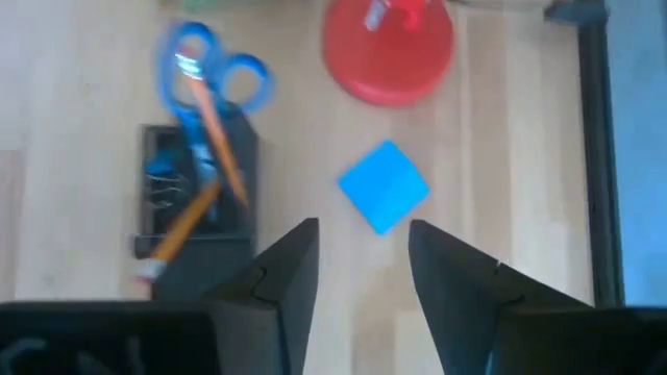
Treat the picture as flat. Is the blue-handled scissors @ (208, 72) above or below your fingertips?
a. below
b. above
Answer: b
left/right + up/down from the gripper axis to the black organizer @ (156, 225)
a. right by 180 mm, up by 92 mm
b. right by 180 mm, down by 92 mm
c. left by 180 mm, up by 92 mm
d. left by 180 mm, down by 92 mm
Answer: d
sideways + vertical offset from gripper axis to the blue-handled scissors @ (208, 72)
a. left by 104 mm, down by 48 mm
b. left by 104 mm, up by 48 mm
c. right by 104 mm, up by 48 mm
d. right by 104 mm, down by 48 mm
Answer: b
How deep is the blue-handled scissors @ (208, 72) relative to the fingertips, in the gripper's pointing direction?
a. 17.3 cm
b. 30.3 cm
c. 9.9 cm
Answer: a
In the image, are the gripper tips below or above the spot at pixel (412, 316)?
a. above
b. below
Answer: a
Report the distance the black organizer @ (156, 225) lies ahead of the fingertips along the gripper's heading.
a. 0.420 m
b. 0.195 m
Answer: b
